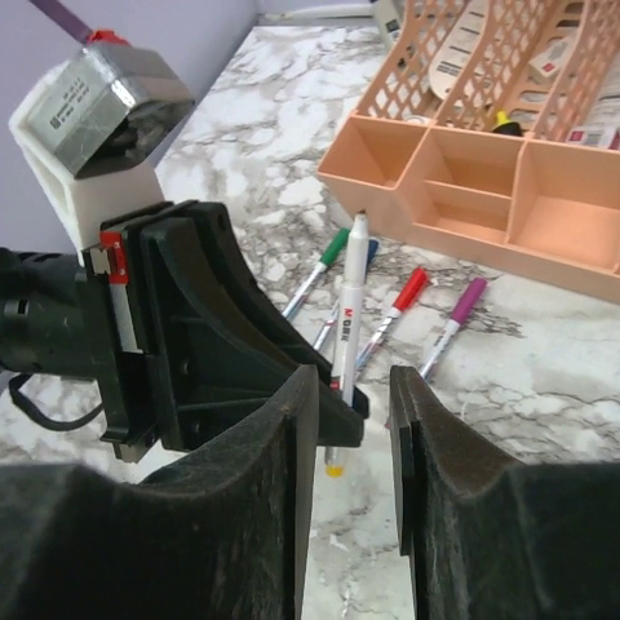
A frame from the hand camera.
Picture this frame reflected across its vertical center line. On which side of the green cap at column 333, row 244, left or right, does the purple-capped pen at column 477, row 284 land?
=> left
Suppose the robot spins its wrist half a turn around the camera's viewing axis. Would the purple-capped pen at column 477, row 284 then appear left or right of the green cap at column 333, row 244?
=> left
